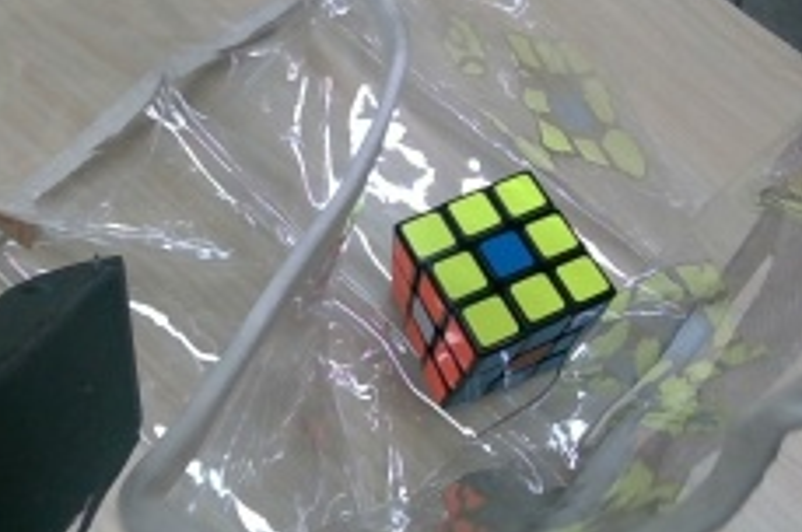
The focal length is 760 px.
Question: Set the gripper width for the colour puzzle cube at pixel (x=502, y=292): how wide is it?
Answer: 7.3 cm

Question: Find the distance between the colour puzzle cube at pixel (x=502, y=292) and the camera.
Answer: 25.7 cm

